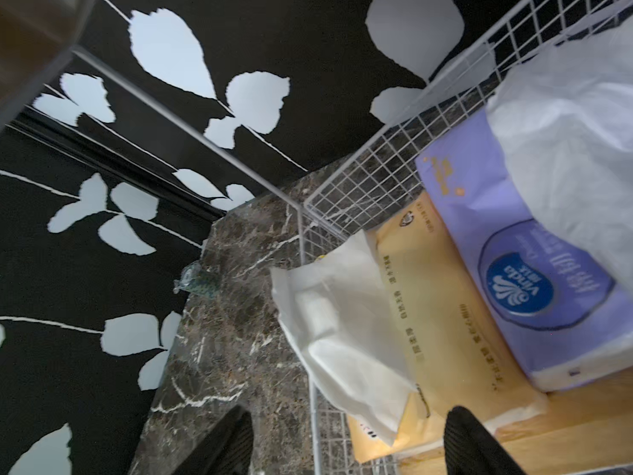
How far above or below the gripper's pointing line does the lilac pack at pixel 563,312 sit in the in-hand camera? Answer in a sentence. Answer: In the gripper's frame, the lilac pack at pixel 563,312 sits relative to its pointing line, up or down, at 2.1 cm up.
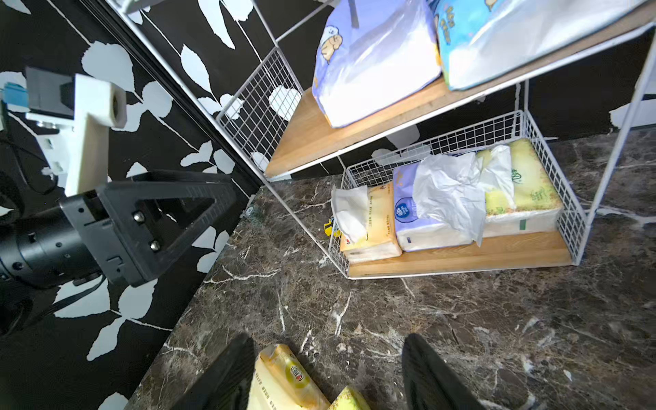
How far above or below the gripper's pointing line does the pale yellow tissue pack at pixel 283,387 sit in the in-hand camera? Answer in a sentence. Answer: In the gripper's frame, the pale yellow tissue pack at pixel 283,387 sits relative to its pointing line, up or down, at 25.3 cm down.
